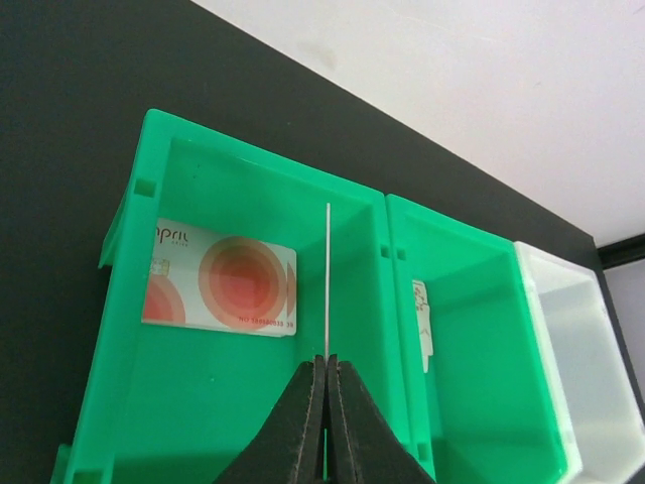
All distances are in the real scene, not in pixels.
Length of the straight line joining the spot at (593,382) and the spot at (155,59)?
Approx. 40.4 centimetres.
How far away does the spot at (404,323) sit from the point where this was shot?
Approx. 18.3 centimetres.
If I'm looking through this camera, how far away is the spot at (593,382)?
Approx. 31.2 centimetres.
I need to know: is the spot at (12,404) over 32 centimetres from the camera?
No.
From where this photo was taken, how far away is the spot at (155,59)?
Approx. 25.8 centimetres.
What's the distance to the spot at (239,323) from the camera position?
Approx. 21.5 centimetres.
